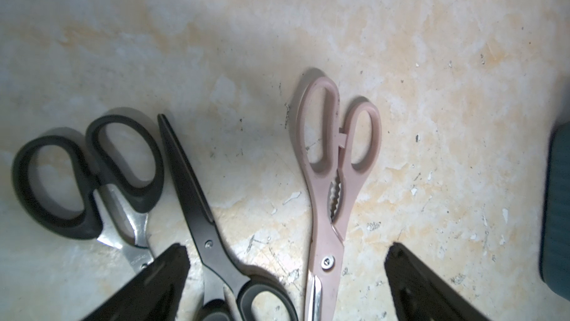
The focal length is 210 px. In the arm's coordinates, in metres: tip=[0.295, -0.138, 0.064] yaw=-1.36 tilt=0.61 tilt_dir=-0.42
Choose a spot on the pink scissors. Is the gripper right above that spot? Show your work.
Pink scissors: pixel (328, 172)
Where the gripper would land: (264, 214)
Offset right in the picture ≈ 0.045 m
Offset up in the picture ≈ 0.024 m
Picture right, in the arm's axes = (cos(yaw), sin(yaw)) = (cos(-1.36), sin(-1.36)) = (0.209, -0.978)
Picture up, in the arm's axes = (-sin(yaw), cos(yaw)) = (0.978, 0.209)
Move = offset right * picture right + offset up * picture up = 0.045 * (0.209, -0.978) + 0.024 * (0.978, 0.209) = (0.033, -0.039) m
New position = tip + move = (0.295, -0.138) + (0.033, -0.039) = (0.328, -0.177) m
Distance to move = sqrt(0.033^2 + (-0.039)^2) = 0.051 m
Lined up (within 0.02 m)? 0.051 >= 0.02, so no
